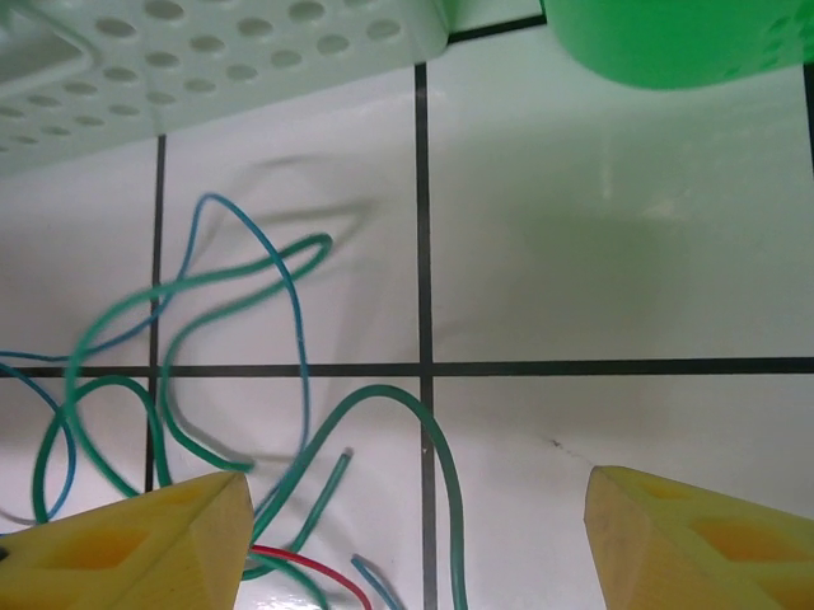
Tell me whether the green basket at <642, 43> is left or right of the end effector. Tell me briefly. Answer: Going by the photo, right.
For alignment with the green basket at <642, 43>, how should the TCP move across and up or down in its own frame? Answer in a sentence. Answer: It's 47 mm to the right and 76 mm up.
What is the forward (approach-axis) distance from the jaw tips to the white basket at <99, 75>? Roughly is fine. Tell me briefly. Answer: Estimated 85 mm.
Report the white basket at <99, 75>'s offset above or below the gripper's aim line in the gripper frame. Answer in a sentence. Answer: The gripper's vertical error to the white basket at <99, 75>, expressed in its own frame, is 69 mm up.
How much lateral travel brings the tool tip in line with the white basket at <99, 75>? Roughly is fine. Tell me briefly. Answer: 88 mm to the left.
